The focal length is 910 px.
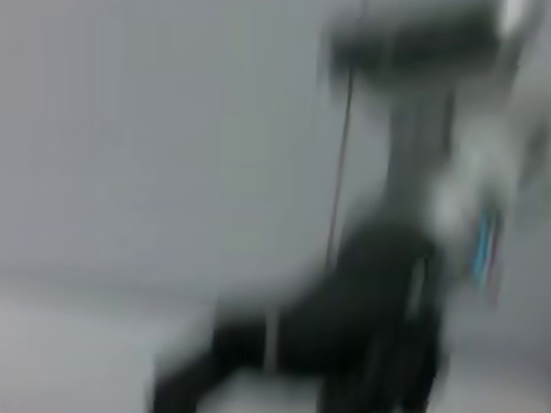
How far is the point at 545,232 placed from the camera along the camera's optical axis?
789 millimetres

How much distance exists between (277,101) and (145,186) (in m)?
0.14

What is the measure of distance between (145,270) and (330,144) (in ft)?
0.68

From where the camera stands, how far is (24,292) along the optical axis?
745 millimetres

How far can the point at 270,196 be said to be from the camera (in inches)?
32.46

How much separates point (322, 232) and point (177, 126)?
163mm

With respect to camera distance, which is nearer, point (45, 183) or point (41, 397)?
point (41, 397)

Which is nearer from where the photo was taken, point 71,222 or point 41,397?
point 41,397

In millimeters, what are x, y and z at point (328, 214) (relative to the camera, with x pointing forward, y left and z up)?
(825, -48, -7)

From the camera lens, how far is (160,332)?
70.4 cm

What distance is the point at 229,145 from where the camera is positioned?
816mm

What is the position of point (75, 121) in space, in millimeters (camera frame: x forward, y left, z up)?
(820, 182, 77)

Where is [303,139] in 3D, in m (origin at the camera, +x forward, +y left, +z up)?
(0.810, -0.025, 0.059)

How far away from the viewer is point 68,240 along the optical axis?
0.85 metres

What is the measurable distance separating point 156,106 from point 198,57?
0.06 metres

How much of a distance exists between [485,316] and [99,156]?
371 millimetres

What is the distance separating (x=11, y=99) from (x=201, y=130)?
0.583ft

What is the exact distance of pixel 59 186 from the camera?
83.6cm

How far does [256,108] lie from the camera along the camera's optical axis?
806 millimetres

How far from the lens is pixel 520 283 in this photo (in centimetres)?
80.4
